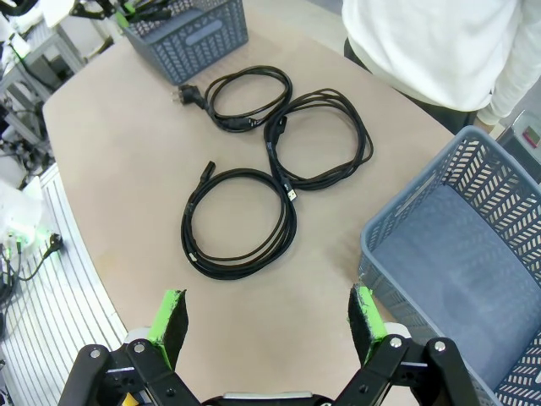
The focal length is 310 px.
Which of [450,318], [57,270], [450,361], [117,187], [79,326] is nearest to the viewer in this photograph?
[450,361]

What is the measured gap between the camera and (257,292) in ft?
1.296

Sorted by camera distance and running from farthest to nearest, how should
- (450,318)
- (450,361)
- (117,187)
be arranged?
(117,187)
(450,318)
(450,361)

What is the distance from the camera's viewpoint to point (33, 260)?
634 mm

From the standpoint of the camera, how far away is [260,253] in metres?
0.415

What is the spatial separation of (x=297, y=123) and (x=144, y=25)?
0.543 m

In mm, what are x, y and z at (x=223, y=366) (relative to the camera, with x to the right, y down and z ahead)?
(-62, 205, 361)

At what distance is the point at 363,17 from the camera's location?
445mm

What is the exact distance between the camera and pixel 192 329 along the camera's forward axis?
386mm

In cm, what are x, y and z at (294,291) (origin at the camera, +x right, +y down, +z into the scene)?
(3.1, 10.6, 38.8)

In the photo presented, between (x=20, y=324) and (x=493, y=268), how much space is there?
1.026 metres

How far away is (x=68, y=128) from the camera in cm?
59.5

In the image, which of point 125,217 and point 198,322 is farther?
point 125,217

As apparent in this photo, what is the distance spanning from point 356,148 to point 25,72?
1759 millimetres

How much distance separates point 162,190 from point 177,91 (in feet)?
0.745

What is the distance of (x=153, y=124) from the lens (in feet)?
1.784

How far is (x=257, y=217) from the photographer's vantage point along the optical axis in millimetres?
436

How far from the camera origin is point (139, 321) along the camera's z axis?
399mm

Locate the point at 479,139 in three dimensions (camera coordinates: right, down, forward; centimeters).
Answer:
(25.5, -8.6, 30.5)

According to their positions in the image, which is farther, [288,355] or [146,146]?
[146,146]

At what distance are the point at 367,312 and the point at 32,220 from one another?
860 mm

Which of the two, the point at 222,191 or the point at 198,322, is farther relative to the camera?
the point at 222,191

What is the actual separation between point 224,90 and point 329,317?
439 millimetres
